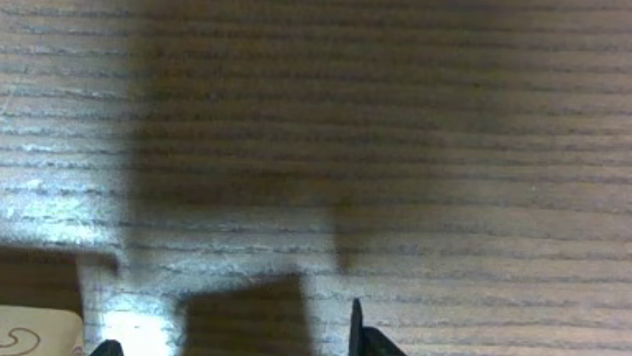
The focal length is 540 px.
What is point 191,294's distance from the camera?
11.0cm

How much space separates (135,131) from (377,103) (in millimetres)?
48

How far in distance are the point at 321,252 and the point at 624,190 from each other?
0.06m

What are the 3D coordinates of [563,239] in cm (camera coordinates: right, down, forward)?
(5.1, 1.3, 12.2)

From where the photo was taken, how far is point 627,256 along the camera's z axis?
4.93 inches

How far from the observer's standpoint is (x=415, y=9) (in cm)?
10.5

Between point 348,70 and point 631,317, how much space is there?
3.32 inches

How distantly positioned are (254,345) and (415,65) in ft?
0.22

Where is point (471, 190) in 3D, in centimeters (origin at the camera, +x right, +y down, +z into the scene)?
(3.1, 0.3, 11.5)

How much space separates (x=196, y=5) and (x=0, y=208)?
2.21 inches

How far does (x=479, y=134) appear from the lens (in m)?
0.11

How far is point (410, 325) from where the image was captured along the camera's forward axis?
121 mm

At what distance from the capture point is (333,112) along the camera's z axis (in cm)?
10.7

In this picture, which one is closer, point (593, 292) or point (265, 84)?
point (265, 84)

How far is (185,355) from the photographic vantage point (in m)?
0.11

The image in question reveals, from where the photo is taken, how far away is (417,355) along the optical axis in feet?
0.40

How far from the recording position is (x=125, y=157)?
101 millimetres

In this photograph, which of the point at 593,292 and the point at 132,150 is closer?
the point at 132,150

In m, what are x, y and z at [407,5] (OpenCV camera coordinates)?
(0.017, -0.032, 0.104)

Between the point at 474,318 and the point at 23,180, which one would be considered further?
the point at 474,318

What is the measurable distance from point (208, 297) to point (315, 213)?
0.03 m
